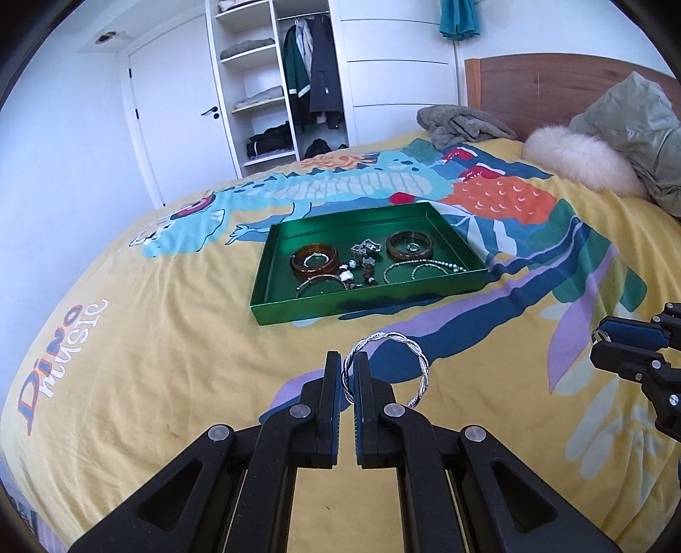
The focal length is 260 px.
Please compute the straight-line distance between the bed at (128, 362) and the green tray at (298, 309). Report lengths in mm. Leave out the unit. 284
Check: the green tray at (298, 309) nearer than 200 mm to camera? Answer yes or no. No.
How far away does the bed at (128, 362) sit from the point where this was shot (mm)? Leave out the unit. 280
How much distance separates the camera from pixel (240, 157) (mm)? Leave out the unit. 1409
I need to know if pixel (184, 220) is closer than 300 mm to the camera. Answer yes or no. No.
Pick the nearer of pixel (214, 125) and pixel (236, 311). pixel (236, 311)
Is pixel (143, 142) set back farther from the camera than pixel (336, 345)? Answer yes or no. Yes.
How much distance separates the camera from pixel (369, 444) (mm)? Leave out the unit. 69
